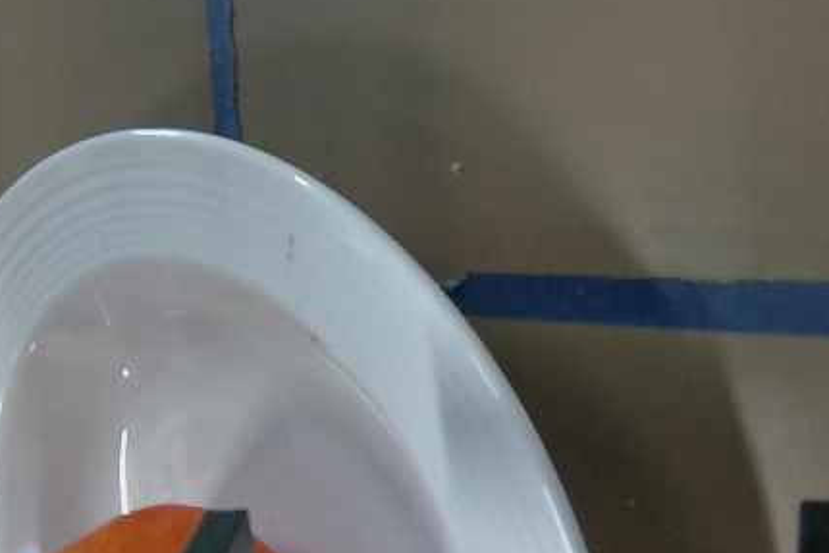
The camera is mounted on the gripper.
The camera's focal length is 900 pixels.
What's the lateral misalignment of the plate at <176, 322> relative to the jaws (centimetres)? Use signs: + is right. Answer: -8.0
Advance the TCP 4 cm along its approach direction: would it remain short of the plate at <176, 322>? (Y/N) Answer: Y
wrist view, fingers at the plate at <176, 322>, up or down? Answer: up
